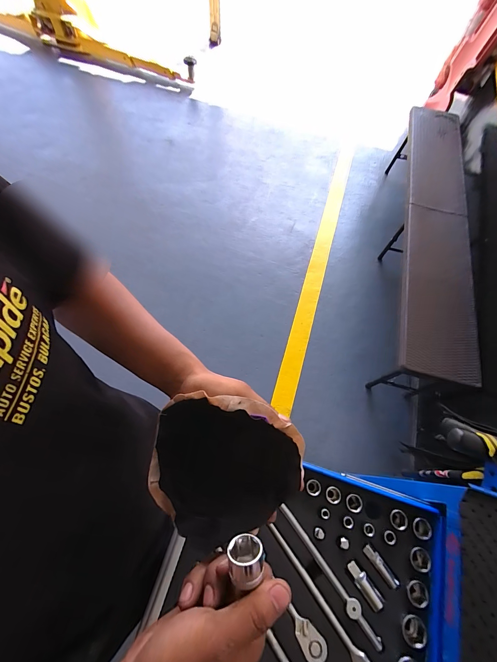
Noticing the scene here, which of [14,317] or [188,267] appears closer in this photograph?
[14,317]

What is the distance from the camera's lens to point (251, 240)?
5.928ft

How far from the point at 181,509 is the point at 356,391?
4.302 ft

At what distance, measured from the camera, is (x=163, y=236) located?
1730 millimetres

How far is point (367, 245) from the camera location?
1.845 metres

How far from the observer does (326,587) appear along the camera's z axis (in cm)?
43.6

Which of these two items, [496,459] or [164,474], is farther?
[496,459]

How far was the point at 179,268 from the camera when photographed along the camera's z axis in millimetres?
1571

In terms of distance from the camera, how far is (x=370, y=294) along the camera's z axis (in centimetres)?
162.1

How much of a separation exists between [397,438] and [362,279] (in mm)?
894

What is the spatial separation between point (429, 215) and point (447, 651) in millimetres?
1540

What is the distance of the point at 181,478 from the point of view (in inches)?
12.02

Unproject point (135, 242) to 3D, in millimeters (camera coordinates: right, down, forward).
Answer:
(-656, -511, 1652)

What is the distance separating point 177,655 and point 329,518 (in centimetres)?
33.2

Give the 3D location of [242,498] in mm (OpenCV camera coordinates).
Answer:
(-6, 168, 286)

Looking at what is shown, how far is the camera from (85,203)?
73.60 inches

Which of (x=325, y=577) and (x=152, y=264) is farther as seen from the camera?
(x=152, y=264)

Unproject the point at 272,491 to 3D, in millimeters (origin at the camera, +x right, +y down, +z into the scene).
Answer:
(23, 158, 282)

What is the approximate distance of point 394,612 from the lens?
424mm

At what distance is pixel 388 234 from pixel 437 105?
3.249ft

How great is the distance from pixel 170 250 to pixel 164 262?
10.6 centimetres

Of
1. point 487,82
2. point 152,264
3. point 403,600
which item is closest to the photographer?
point 403,600

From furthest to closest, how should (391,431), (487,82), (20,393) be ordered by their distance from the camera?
1. (487,82)
2. (391,431)
3. (20,393)
